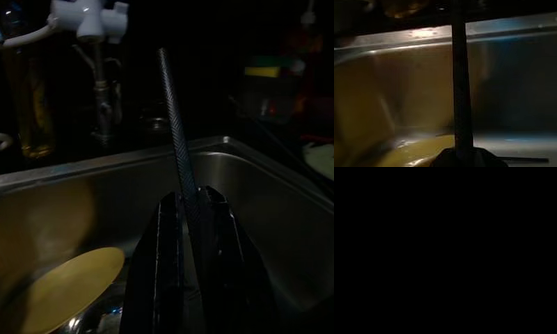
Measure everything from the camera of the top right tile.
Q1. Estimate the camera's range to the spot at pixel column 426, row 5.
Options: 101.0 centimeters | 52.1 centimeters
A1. 52.1 centimeters

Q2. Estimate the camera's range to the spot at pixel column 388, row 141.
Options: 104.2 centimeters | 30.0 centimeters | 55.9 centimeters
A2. 55.9 centimeters

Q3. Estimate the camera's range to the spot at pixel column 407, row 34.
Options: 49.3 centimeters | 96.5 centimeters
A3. 49.3 centimeters

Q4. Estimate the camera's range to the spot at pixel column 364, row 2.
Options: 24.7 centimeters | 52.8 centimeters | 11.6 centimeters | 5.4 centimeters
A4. 52.8 centimeters

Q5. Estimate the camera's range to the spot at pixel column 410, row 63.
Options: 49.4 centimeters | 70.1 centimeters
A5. 49.4 centimeters

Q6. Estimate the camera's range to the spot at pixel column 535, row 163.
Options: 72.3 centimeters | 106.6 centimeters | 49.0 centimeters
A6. 49.0 centimeters

